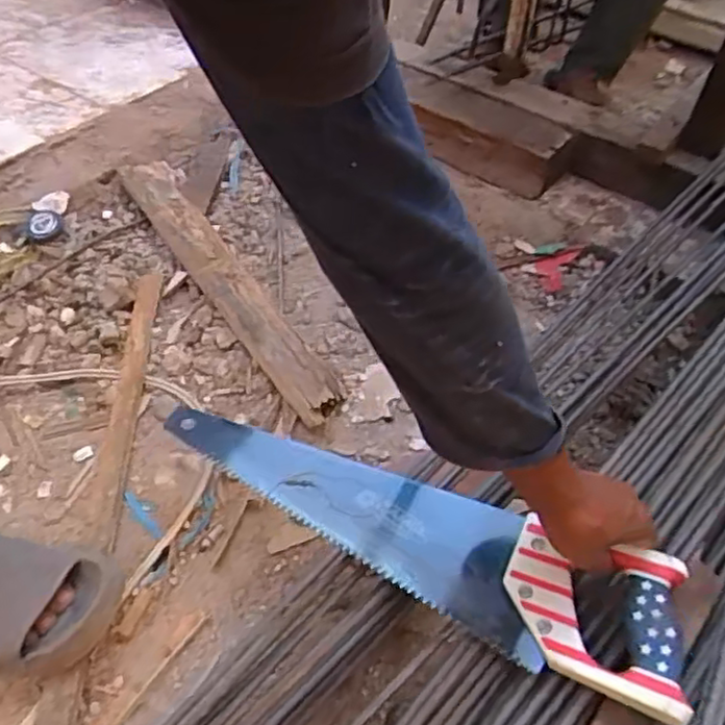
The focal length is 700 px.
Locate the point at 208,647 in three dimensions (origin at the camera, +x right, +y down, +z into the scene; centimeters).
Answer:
(-15.1, 28.0, 69.2)

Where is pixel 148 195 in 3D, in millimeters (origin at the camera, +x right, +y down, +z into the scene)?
(-352, -275, 1150)

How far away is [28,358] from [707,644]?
2.776 feet

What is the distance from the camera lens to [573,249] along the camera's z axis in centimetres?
110.6

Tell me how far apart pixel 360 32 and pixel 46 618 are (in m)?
0.61

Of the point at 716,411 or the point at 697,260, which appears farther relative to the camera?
the point at 697,260

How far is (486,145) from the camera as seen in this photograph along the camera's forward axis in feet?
4.00

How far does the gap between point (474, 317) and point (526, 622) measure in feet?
0.98

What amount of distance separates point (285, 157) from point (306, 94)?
1.45 inches

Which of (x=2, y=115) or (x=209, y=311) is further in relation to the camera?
(x=2, y=115)

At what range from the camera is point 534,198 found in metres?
1.17

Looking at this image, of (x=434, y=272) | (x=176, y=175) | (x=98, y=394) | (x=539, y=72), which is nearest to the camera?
(x=434, y=272)

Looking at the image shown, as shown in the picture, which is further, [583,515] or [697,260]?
[697,260]

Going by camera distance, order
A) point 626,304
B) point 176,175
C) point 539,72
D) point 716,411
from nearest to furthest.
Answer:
point 716,411 < point 626,304 < point 176,175 < point 539,72

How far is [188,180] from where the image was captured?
4.051 ft

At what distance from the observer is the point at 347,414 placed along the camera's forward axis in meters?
0.91

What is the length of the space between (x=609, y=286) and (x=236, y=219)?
61.4cm

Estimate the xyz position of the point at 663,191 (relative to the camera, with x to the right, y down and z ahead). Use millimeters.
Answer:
(486, -278, 1144)

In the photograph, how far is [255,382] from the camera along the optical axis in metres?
0.94

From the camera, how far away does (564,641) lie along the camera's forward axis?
1.775 feet

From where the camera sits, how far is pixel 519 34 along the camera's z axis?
119.4cm

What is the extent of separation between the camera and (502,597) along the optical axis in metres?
0.59

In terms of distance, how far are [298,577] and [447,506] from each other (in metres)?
0.20
